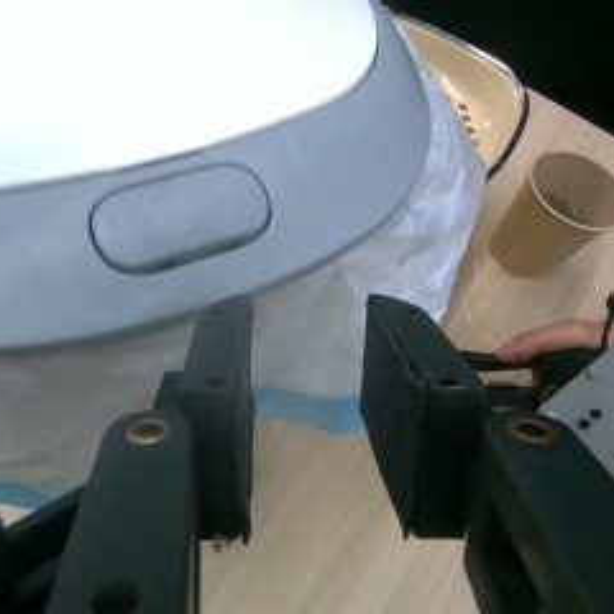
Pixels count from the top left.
The brown paper cup width? Answer in cm. Just the number. 5.9
